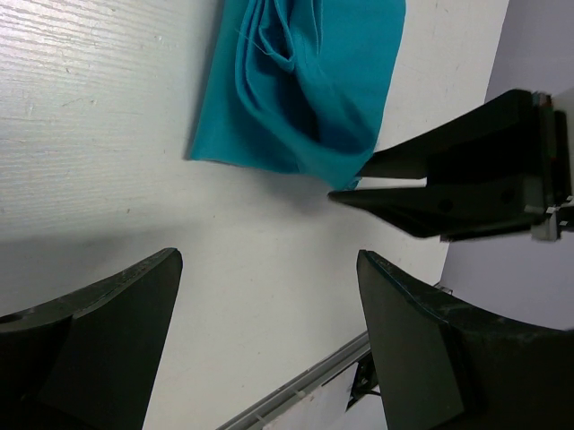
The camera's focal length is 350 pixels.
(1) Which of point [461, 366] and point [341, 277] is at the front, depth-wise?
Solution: point [461, 366]
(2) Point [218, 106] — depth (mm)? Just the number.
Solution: 233
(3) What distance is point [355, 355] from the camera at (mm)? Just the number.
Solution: 545
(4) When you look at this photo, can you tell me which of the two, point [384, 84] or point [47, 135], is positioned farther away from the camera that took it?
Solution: point [384, 84]
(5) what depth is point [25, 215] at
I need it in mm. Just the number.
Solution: 188
